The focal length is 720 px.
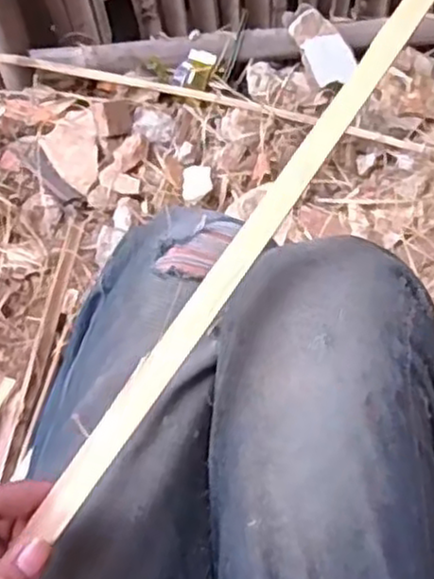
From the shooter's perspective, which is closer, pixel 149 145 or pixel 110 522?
pixel 110 522

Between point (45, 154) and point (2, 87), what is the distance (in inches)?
6.28

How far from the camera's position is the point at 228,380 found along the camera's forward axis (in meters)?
0.413

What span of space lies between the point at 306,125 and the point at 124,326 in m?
0.580

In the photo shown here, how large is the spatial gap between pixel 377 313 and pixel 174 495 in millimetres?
160

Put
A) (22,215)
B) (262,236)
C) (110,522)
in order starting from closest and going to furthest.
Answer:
1. (262,236)
2. (110,522)
3. (22,215)

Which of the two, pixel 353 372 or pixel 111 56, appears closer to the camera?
pixel 353 372

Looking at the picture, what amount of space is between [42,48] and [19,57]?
0.060 metres

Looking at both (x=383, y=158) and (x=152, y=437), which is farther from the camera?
(x=383, y=158)

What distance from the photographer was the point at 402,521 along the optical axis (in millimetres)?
374

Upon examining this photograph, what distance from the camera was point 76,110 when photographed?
0.943m

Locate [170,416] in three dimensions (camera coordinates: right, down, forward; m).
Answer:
(-0.026, 0.072, 0.438)

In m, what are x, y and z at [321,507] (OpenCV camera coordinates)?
(0.052, 0.106, 0.369)

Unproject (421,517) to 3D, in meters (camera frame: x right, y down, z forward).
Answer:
(0.106, 0.116, 0.381)

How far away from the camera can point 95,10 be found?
3.105ft

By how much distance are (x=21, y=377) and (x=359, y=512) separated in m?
0.596

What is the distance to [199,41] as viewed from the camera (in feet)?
3.139

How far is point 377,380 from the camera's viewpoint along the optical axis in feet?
1.244

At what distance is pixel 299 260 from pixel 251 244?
0.131 feet

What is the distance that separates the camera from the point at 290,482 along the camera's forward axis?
37.4cm

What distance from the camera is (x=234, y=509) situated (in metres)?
0.398

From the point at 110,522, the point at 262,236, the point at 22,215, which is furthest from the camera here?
the point at 22,215

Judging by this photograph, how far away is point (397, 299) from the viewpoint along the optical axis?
402mm
